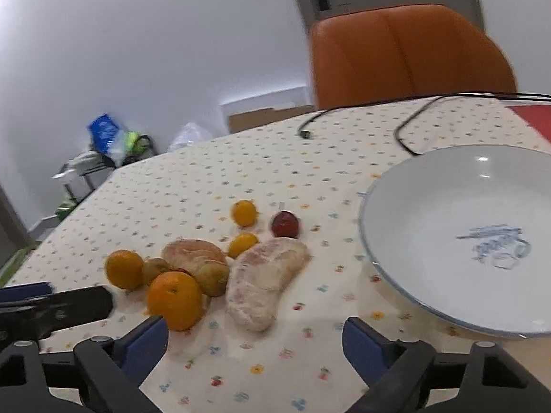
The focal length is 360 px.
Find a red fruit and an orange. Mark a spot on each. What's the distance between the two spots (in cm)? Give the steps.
Red fruit: at (285, 225), depth: about 30.0 cm
Orange: at (173, 296), depth: about 23.8 cm
Offset across the image: about 9.6 cm
Depth offset = 30.0 - 23.8 = 6.2 cm
Distance = sqrt(offset across the image^2 + depth offset^2) = sqrt(9.6^2 + 6.2^2) = 11.4 cm
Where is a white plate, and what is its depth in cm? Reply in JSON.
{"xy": [504, 240], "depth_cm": 21.5}
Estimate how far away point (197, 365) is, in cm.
22.0
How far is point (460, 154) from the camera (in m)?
0.270
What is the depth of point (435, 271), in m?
0.218
